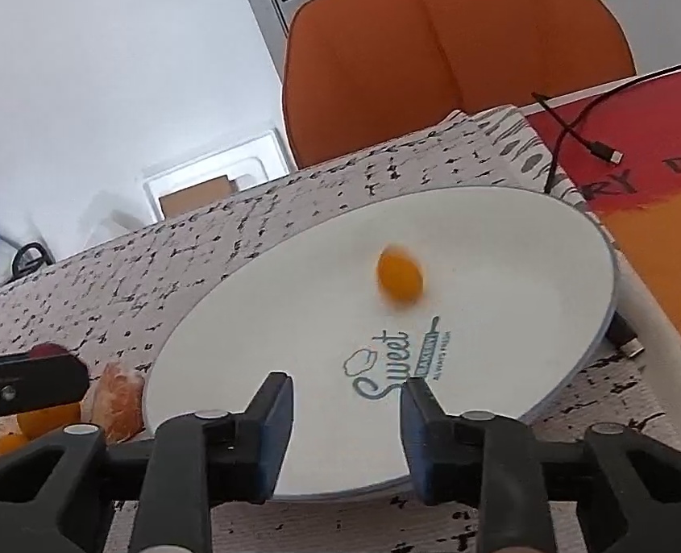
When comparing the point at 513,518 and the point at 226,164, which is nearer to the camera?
the point at 513,518

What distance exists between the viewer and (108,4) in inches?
63.11

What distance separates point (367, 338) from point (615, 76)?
2.010ft

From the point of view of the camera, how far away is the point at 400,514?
7.82 inches

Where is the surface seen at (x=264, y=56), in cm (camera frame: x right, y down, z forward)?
(-22.4, -64.7, 168.2)

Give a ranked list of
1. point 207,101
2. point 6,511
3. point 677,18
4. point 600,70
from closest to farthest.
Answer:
point 6,511 → point 600,70 → point 677,18 → point 207,101

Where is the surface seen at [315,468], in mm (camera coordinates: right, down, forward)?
(-10, 74, 224)

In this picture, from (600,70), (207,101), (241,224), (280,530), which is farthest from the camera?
(207,101)

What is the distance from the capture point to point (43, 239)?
196.8 cm

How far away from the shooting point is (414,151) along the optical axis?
0.514 meters

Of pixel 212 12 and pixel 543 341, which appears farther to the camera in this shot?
pixel 212 12

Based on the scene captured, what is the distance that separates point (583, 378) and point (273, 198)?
36.4cm

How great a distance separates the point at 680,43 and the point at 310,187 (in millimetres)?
951

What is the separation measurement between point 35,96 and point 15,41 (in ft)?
0.657

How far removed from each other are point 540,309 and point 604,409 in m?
0.057

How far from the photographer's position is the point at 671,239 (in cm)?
28.0

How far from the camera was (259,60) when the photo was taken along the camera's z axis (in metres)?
1.689

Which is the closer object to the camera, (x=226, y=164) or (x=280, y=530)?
(x=280, y=530)

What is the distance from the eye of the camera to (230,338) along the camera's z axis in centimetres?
29.9

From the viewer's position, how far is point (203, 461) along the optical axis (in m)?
0.082

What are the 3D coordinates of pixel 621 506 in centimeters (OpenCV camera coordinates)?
(3.5, 2.9, 6.6)

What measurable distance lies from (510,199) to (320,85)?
0.516m

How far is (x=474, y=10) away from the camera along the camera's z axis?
0.771 metres
